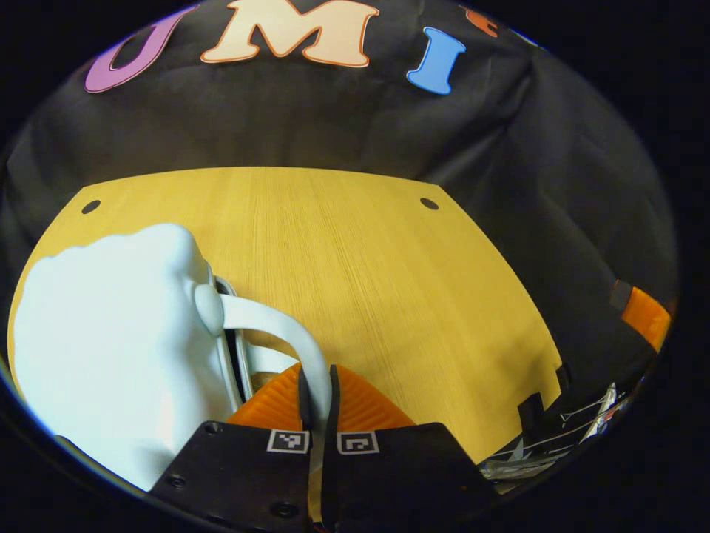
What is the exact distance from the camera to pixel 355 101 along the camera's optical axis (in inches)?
16.95

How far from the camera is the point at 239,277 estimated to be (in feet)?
0.968

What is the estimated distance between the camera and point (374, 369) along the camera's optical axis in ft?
0.863

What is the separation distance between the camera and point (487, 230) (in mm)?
876

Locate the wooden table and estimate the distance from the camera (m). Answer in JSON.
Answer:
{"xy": [370, 296], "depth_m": 0.339}

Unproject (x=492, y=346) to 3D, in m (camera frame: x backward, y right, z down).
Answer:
(-0.336, 0.242, 0.152)

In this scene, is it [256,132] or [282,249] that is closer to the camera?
[282,249]

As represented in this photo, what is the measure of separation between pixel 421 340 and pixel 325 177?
47.2cm

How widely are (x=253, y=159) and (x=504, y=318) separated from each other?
0.691 meters

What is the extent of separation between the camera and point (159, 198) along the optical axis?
34.7 centimetres

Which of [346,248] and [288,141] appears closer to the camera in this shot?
[346,248]

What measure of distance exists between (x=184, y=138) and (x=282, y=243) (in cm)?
40.0

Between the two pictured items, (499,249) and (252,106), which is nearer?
(252,106)

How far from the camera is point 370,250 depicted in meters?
0.408

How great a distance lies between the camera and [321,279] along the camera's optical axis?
13.20 inches

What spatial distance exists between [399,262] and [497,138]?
0.691 metres

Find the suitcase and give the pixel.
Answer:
(111, 348)

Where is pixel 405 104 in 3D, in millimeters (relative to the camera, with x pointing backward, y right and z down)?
(-462, 147, -468)

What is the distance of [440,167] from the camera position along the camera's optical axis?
68.5cm
